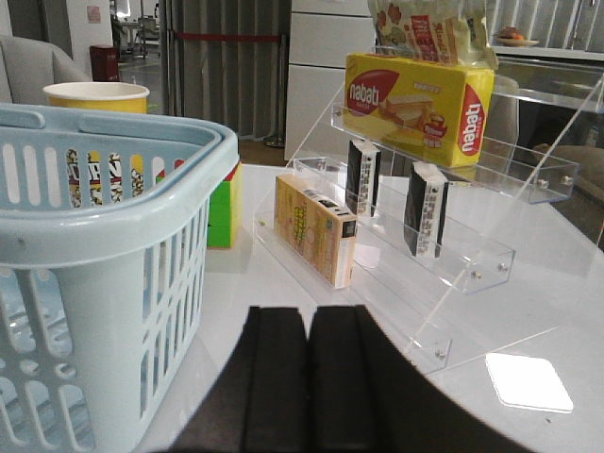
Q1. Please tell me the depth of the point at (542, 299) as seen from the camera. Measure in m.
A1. Depth: 0.517 meters.

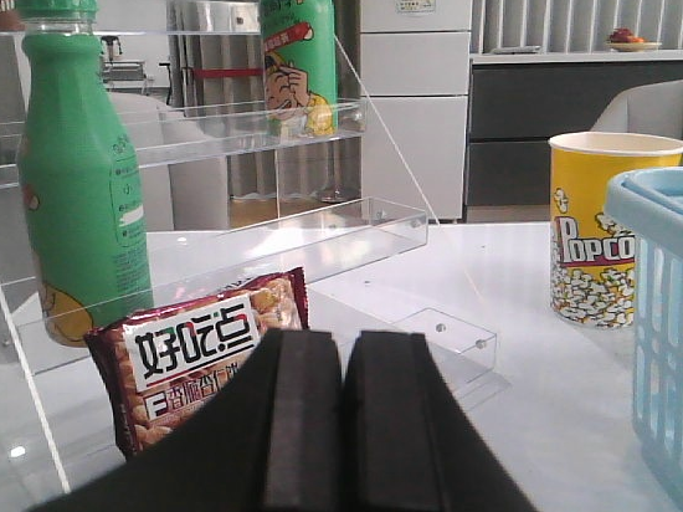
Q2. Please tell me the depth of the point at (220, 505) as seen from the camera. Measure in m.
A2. Depth: 0.069 meters.

